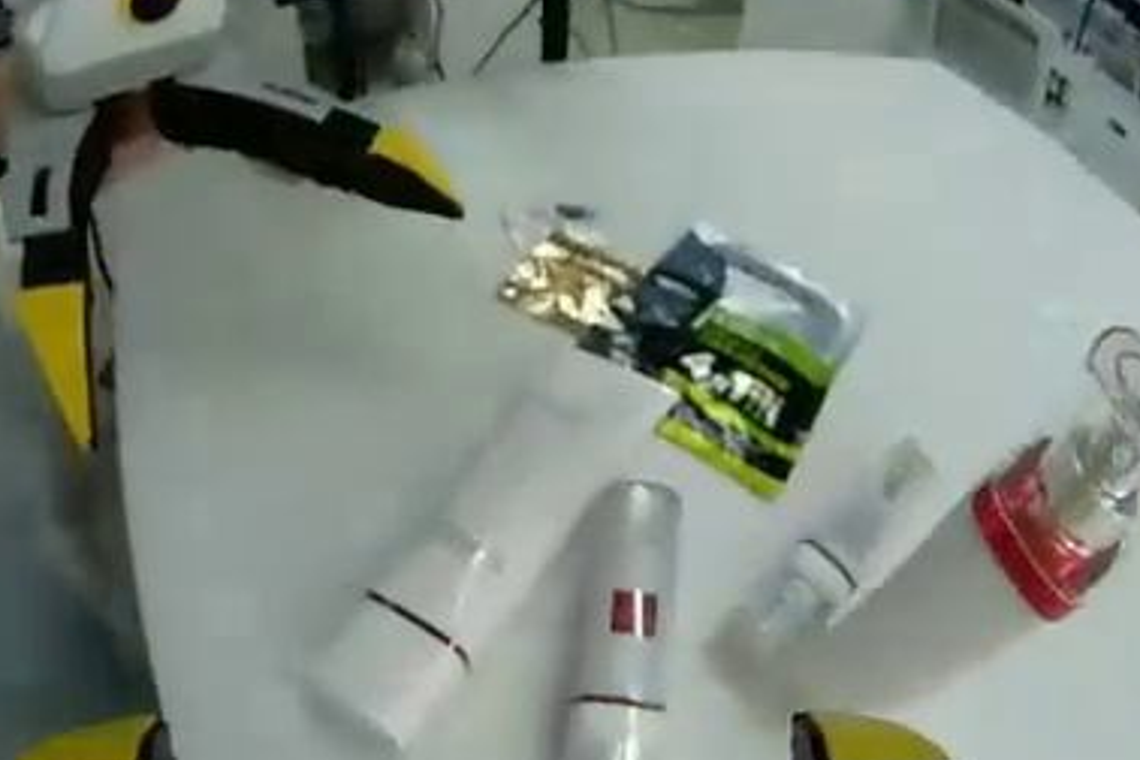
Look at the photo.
Making a two-panel strip of the cap at (607, 737) and the tube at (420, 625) arranged as they are in the photo, which panel goes on the right, the tube or the cap at (607, 737)?
the cap
In a mirror-image copy of this picture, where would the cap at (607, 737) be relative to the tube: right or left?
left
